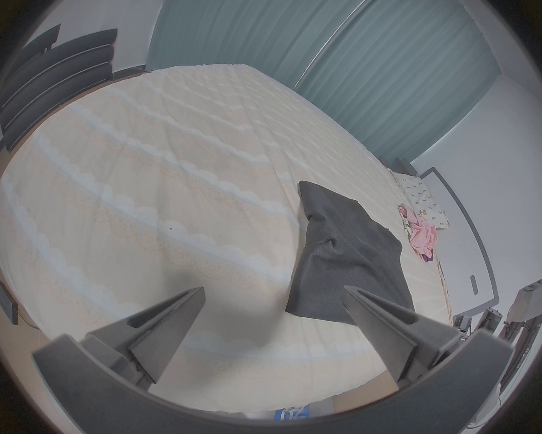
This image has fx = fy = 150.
Prompt: distance camera the spot at pixel (390, 177)
Response: 107.9 cm

Prompt: Work out how far the spot at pixel (143, 190) is from the camera's viewpoint.
Response: 11.8 cm

Prompt: Tell me the distance from the viewpoint to the spot at pixel (327, 268).
Response: 15.6 cm

Prompt: Depth to the spot at pixel (161, 295), please.
Response: 8.9 cm

Prompt: Would you say the spot at pixel (214, 235) sits under 33 cm away from the camera? (Y/N)
Response: Y

Prompt: So which is further, the spot at pixel (400, 216) or the spot at pixel (309, 87)?
Response: The spot at pixel (309, 87)

Prompt: distance the spot at pixel (400, 216) and the spot at pixel (390, 177)
Response: 73.2 cm

